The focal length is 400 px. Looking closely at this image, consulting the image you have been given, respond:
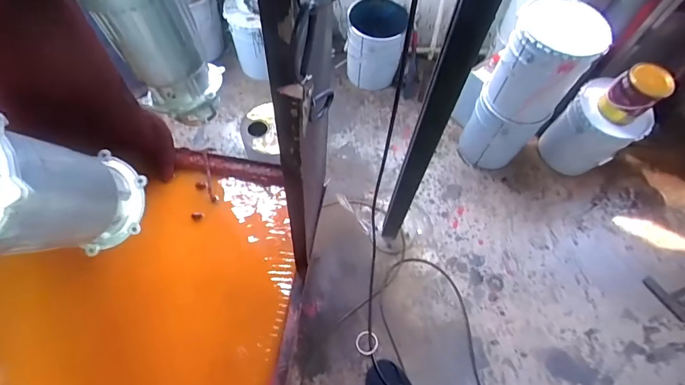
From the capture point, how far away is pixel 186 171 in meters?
1.229

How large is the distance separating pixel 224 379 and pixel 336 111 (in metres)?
1.301

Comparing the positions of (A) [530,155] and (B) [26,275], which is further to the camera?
(A) [530,155]

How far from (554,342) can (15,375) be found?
1695mm

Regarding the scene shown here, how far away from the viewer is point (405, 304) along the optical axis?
5.264 ft

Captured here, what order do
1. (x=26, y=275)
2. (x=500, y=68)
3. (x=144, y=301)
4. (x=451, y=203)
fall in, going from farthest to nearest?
(x=451, y=203), (x=500, y=68), (x=144, y=301), (x=26, y=275)

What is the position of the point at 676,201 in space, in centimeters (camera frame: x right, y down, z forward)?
(151.5, 4.1, 185.2)

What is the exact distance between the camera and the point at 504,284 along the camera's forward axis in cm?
165.4

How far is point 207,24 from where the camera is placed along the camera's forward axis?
6.401 feet

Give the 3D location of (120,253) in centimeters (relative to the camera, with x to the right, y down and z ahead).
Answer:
(-63.1, 17.3, 111.6)

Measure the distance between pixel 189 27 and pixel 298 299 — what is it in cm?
69.7

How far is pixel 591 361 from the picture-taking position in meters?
1.502

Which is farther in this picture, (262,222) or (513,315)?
(513,315)

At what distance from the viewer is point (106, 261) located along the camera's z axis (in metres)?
1.097

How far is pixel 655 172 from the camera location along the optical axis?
6.085ft

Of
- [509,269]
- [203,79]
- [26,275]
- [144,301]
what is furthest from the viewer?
[509,269]

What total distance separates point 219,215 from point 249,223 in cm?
10.0

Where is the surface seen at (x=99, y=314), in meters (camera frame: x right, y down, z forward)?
(-0.663, 0.333, 1.078)

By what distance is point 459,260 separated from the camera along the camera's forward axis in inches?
66.85

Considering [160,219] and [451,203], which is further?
[451,203]

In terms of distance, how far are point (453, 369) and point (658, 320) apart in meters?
0.808

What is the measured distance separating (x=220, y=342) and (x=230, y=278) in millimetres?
181

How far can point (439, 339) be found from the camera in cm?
152.8
